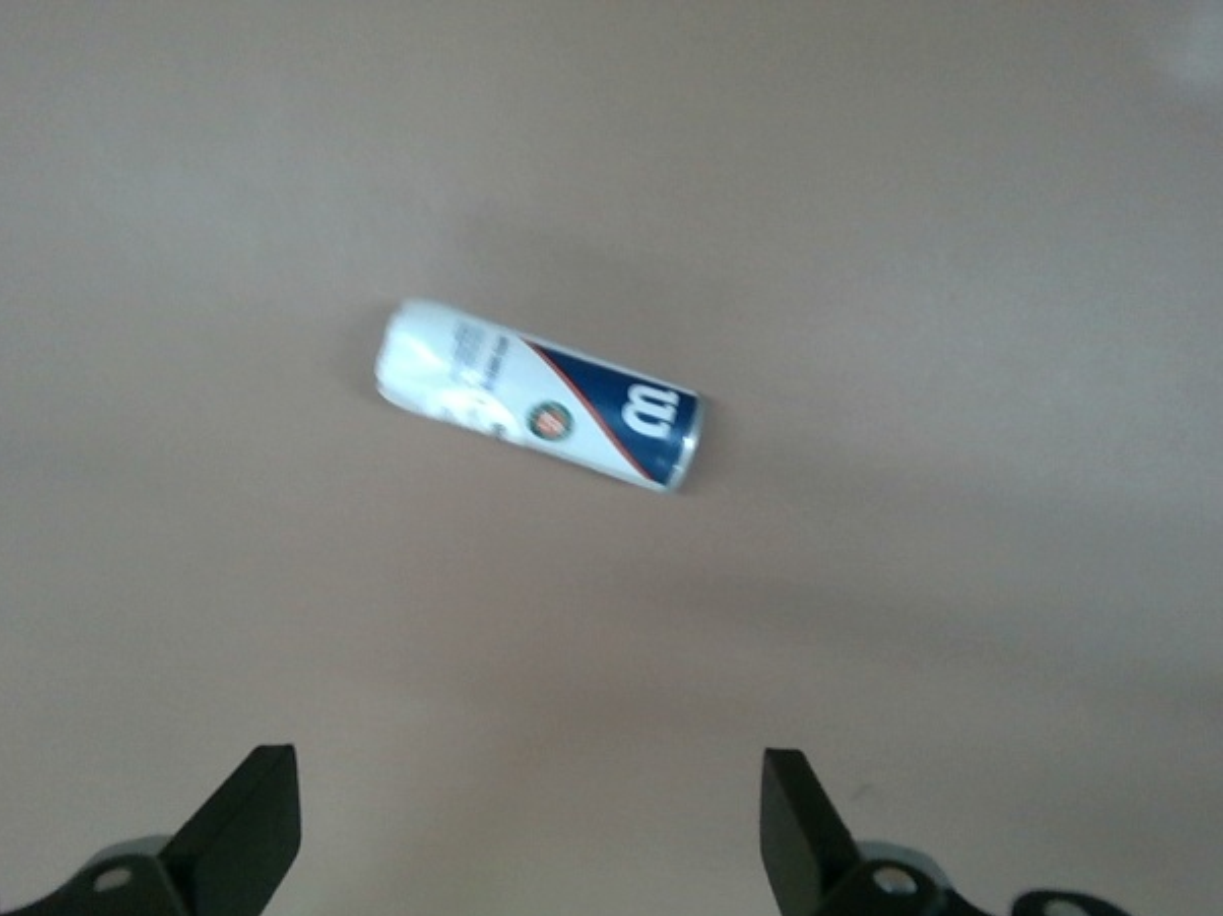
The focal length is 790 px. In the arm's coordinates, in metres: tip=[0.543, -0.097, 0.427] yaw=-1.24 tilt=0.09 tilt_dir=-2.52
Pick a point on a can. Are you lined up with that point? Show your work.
Can: at (454, 366)
Spot straight below the gripper: (551, 480)
Offset right in the picture ~ -0.060 m
Offset up in the picture ~ 0.086 m
Picture right, in the arm's axes = (cos(yaw), sin(yaw)) = (cos(-1.24), sin(-1.24)) = (0.325, -0.946)
Picture up, in the arm's axes = (-sin(yaw), cos(yaw)) = (0.946, 0.325)
Move = offset right * picture right + offset up * picture up = -0.060 * (0.325, -0.946) + 0.086 * (0.946, 0.325) = (0.062, 0.085) m
Target = tip + move = (0.543, -0.097) + (0.062, 0.085) = (0.605, -0.012) m
Length of the move = sqrt(0.062**2 + 0.085**2) = 0.105 m
Lined up (within 0.02 m)? 0.105 >= 0.02, so no
